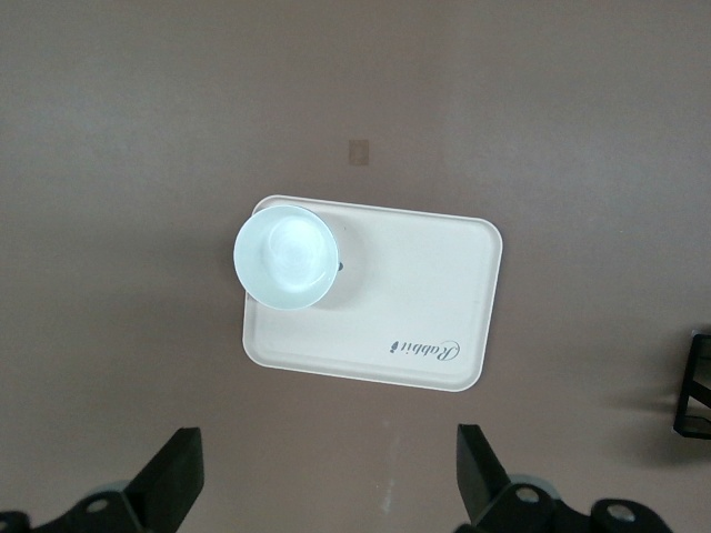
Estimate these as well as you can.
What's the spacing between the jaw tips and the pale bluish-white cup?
14.9 inches

